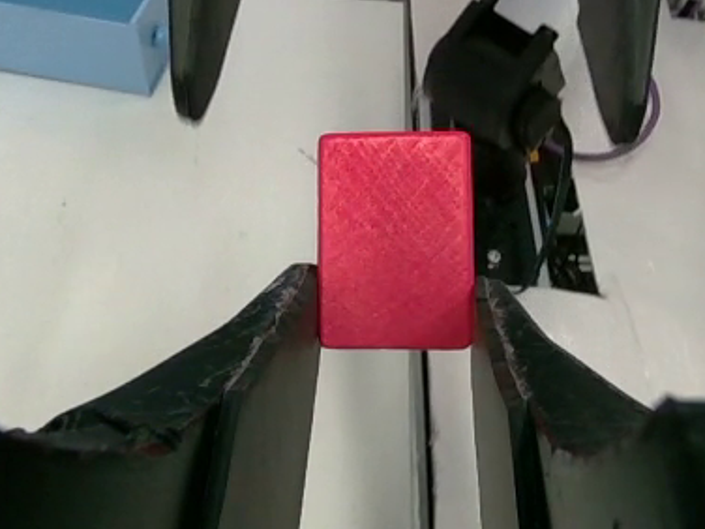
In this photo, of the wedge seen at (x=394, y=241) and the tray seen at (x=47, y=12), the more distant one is the tray.
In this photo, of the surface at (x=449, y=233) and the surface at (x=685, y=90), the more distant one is the surface at (x=685, y=90).
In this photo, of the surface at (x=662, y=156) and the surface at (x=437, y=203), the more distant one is the surface at (x=662, y=156).
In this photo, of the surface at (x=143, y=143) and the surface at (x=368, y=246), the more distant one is the surface at (x=143, y=143).
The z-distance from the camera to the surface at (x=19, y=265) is 20.4 inches.
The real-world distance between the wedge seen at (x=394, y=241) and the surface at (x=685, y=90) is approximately 24.6 inches.
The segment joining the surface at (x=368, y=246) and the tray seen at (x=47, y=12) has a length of 20.3 inches.
